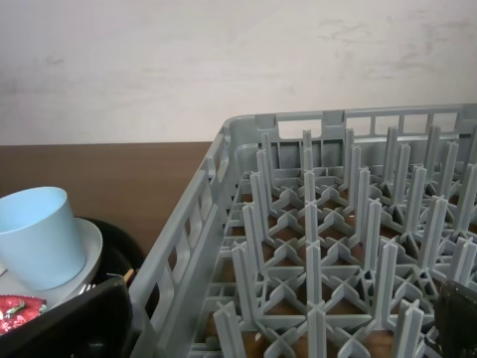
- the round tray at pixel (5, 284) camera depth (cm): 34
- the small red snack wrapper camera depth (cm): 26
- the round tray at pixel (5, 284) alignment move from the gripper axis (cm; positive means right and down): (-29, 17)
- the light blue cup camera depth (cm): 29
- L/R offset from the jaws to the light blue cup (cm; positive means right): -22
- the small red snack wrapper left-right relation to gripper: left
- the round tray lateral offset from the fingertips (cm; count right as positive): -29
